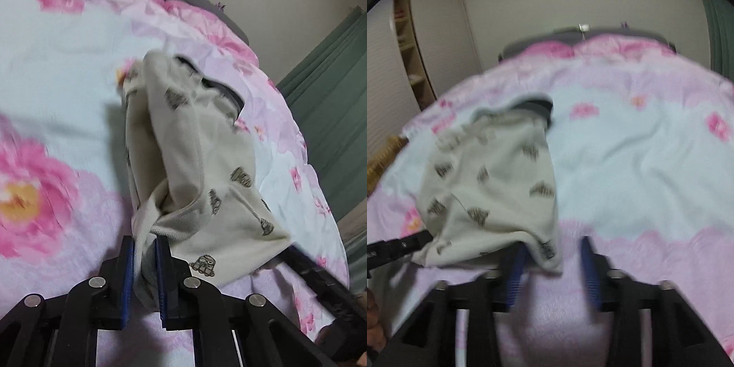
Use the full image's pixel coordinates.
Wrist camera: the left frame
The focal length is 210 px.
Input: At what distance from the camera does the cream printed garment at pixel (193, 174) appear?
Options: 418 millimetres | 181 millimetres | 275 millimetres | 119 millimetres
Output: 119 millimetres
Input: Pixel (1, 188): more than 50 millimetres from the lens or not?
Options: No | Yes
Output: Yes
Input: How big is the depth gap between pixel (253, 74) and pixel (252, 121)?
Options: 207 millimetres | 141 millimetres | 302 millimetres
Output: 207 millimetres
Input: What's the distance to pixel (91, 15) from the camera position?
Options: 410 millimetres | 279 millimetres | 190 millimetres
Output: 190 millimetres
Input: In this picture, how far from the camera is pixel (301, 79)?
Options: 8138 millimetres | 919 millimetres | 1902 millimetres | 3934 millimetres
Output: 1902 millimetres
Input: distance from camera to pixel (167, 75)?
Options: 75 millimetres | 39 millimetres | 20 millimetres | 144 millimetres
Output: 144 millimetres
